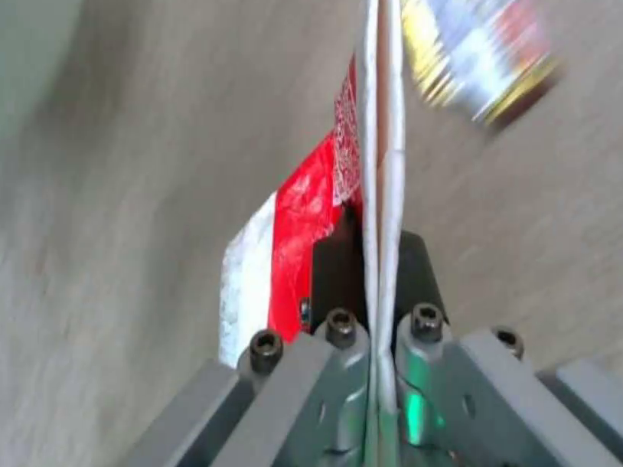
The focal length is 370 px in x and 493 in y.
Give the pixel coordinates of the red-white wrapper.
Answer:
[305, 221]

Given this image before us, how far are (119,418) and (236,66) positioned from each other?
0.216m

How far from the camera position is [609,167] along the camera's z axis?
0.831 ft

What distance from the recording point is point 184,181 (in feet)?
0.947

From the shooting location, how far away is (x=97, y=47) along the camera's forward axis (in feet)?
1.025

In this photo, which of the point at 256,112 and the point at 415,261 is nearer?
the point at 415,261

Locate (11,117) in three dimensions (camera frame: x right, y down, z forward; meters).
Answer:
(-0.247, -0.072, 0.313)

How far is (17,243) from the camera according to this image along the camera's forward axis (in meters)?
0.299

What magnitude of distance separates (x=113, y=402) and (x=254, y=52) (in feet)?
0.734

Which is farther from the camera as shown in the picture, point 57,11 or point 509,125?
point 57,11

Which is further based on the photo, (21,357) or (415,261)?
(21,357)

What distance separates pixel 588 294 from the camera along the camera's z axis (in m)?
0.245

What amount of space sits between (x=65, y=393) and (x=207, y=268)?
125 millimetres

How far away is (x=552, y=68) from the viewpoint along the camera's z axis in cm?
26.6

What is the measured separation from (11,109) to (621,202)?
47.2 centimetres

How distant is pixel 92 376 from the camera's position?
0.915 feet

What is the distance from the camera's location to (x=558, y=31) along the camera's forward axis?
26.9 centimetres

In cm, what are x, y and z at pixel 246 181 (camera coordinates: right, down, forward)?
(-4.9, -2.9, 28.3)
